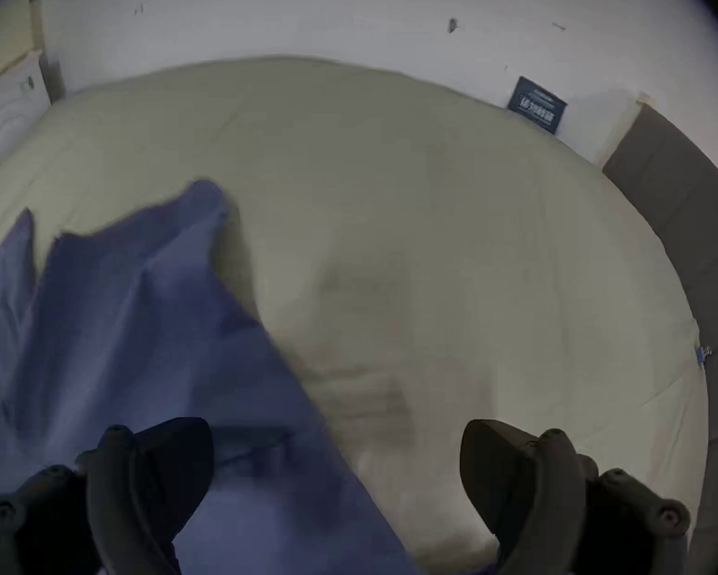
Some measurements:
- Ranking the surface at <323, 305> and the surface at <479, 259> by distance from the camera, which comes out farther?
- The surface at <479, 259>
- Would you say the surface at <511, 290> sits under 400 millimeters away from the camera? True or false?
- True
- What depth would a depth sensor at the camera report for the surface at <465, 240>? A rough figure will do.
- 199 millimeters
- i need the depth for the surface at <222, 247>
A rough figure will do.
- 155 millimeters
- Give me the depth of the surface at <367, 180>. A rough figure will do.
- 216 millimeters
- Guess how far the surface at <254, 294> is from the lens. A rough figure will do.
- 142 millimeters
